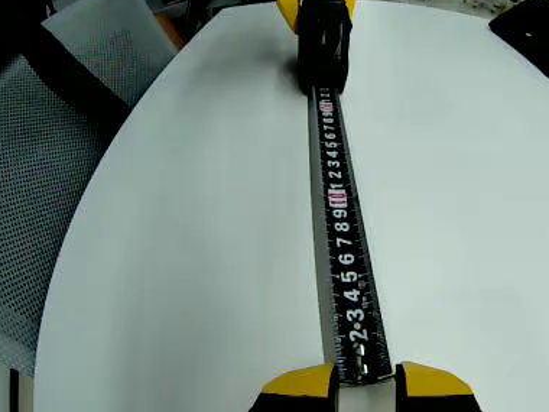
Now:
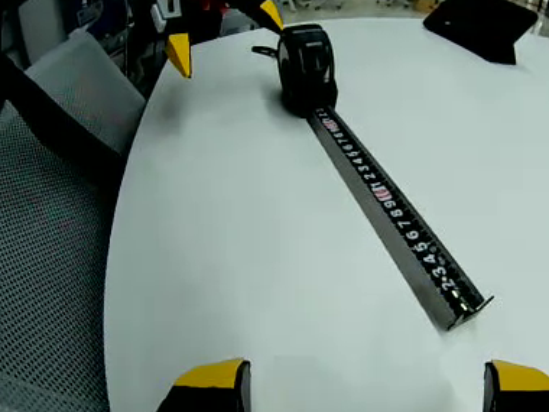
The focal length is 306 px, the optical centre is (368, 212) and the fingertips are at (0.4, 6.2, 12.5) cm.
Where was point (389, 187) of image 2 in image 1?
[350, 193]
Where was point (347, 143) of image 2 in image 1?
[332, 132]
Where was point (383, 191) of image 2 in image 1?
[341, 196]
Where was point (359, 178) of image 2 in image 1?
[320, 174]
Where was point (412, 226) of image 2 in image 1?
[351, 247]
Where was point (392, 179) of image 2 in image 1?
[356, 185]
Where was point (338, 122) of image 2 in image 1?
[336, 106]
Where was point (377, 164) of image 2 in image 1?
[350, 163]
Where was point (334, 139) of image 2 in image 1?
[320, 124]
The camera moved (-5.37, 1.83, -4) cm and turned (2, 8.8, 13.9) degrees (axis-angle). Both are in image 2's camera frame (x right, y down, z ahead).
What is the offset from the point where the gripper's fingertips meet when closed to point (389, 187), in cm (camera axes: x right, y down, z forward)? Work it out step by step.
Match in image 1: (350, 193)
Lens distortion: small
Corrected for the turn = (350, 193) rotated by (-2, -8.8, -13.9) degrees = (300, 214)
Disparity in x = 300 - 389 = -89 px
Pixels from centre = 300 - 368 = -68 px
Depth = (focal length * move right - pixels from centre * move ahead) / disparity = (306 * (-5.37) - (-68) * (-4)) / (-89) = (-1643.22 - 272) / (-89) = -1915.22 / (-89) = 21.5 cm
Right of the camera = (x - centre x) * depth / focal length = (389 - 368) * 21.5 / 306 = 1.5 cm
Down from the camera = (y - centre y) * depth / focal length = (187 - 212) * 21.5 / 306 = -1.8 cm
From the fingertips = (right, down, depth) - fingertips = (1.5, -1.8, 21.5) - (0.4, 6.2, 12.5) = (1.1, -8.0, 9.0) cm
Between the fingers? no
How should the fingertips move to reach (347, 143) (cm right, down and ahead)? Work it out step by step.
Match in image 1: (332, 132)
Lens distortion: small
Corrected for the turn = (332, 132) rotated by (-2, -8.8, -13.9) degrees = (266, 158)
Disparity in x = 266 - 347 = -81 px
Pixels from centre = 266 - 368 = -102 px
Depth = (focal length * move right - pixels from centre * move ahead) / disparity = (306 * (-5.37) - (-102) * (-4)) / (-81) = (-1643.22 - 408) / (-81) = -2051.22 / (-81) = 25.3 cm
Right of the camera = (x - centre x) * depth / focal length = (347 - 368) * 25.3 / 306 = -1.7 cm
Down from the camera = (y - centre y) * depth / focal length = (143 - 212) * 25.3 / 306 = -5.7 cm
From the fingertips = (right, down, depth) - fingertips = (-1.7, -5.7, 25.3) - (0.4, 6.2, 12.5) = (-2.1, -11.9, 12.8) cm
Between the fingers? no
